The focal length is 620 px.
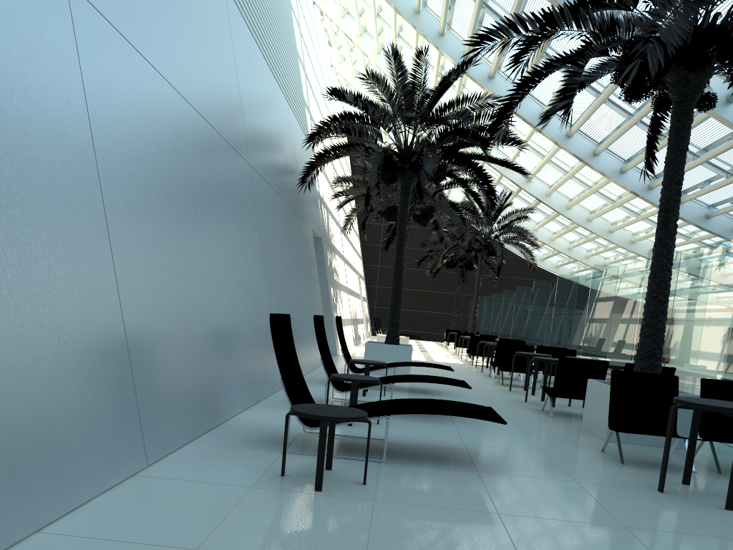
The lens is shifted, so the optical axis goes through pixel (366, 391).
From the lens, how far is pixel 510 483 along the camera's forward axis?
4940mm

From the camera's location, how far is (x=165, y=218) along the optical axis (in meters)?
5.37

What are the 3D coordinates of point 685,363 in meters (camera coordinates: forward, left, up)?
(9.25, -4.73, 0.41)

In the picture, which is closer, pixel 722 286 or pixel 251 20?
pixel 722 286

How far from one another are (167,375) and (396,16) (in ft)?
63.1

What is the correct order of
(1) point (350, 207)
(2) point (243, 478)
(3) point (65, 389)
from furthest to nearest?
(1) point (350, 207), (2) point (243, 478), (3) point (65, 389)

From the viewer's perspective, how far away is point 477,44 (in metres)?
7.35

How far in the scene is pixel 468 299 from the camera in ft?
123

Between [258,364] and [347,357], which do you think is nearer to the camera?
[258,364]

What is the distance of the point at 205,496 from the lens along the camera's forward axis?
3.89 meters

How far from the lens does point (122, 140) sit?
4.66 meters

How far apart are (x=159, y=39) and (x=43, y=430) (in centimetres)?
429

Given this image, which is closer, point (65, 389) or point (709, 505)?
point (65, 389)

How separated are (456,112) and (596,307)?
498cm

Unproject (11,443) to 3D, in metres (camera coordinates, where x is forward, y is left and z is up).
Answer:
(2.97, 1.69, -0.25)

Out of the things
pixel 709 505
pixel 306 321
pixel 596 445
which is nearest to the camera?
pixel 709 505

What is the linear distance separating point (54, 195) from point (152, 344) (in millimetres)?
1395

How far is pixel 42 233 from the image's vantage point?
3.45 metres

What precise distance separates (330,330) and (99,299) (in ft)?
44.4

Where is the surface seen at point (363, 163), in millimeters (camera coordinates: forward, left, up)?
(17572, 91, 6404)

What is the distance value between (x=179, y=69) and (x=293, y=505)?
4.82m

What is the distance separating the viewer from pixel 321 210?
59.1ft

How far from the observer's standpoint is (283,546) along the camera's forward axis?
3191 millimetres
